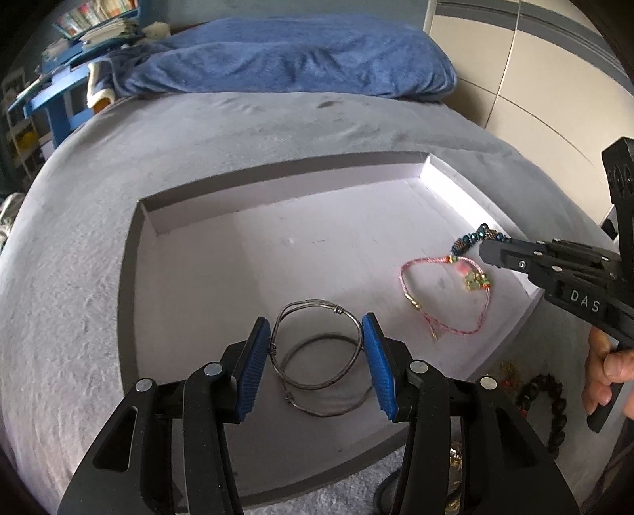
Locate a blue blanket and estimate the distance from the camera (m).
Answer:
(285, 56), 0.588 m

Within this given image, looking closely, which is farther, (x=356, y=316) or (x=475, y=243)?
(x=475, y=243)

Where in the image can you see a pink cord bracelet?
(444, 301)

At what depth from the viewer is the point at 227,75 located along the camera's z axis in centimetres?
57.5

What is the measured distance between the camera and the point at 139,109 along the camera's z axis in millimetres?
445

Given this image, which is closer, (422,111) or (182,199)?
(182,199)

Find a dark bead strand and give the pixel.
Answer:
(551, 400)

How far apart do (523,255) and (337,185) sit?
0.553 ft

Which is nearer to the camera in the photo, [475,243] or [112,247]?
[112,247]

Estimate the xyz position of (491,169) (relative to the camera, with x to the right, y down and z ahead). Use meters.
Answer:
(0.338, -0.179, 0.361)

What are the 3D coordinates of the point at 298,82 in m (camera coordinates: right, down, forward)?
(-0.062, -0.592, 0.649)

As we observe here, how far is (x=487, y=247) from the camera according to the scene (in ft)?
0.49

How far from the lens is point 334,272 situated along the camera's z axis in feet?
0.53

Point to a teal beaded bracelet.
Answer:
(474, 240)

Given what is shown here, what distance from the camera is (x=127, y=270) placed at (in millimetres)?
106

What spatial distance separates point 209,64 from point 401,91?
668 millimetres

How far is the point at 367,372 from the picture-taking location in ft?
0.39

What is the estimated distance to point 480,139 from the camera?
20.55 inches

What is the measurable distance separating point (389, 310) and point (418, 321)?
0.81 inches

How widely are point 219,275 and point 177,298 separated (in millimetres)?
32

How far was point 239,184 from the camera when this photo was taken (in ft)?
0.57

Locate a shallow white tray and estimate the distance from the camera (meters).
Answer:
[277,186], 0.192 meters
